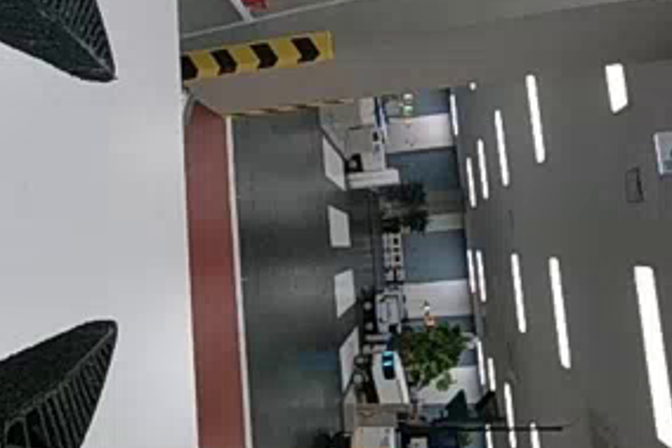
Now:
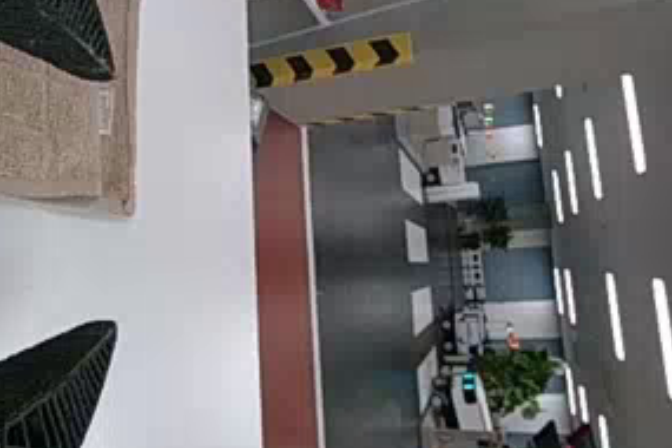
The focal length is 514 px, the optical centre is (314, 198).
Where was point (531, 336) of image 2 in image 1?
[446, 313]
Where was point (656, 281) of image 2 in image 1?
[552, 261]
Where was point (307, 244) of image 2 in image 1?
[232, 232]
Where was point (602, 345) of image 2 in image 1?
[507, 319]
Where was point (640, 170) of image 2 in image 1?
[539, 160]
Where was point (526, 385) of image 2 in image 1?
[441, 359]
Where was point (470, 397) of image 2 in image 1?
[389, 373]
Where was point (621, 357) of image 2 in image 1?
[522, 329]
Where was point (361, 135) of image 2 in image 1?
[285, 125]
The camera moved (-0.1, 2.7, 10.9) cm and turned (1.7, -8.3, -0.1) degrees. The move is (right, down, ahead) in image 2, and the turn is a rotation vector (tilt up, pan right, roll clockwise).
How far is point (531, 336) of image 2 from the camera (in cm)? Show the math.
Same point in image 1: (446, 313)
Lens distortion: small
With the camera's turn undone = (446, 313) rotated by (-1.7, 8.3, 0.1) degrees = (530, 336)
Shift in x = 530 - 531 = -1 px, too small to triangulate
Depth ≈ 1127.8 cm
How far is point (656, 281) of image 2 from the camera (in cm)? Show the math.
Same point in image 1: (552, 261)
Lens distortion: small
With the camera's turn undone = (552, 261) rotated by (-1.7, 8.3, 0.1) degrees = (651, 283)
Shift in x = 651 - 656 = -5 px, too small to triangulate
Depth ≈ 554.1 cm
